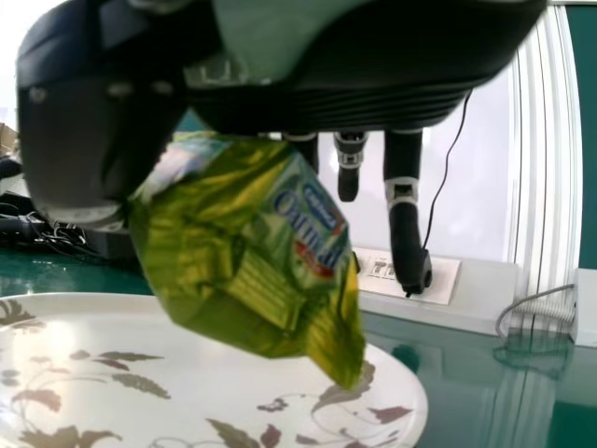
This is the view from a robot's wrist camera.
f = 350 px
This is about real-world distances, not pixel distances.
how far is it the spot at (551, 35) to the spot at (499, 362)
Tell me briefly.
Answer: approx 528 millimeters
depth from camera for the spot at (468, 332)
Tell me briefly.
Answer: Close to 412 millimeters.
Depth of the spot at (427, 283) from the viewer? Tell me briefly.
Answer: Depth: 479 millimeters.
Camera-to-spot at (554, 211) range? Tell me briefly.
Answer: I'd say 459 millimeters.
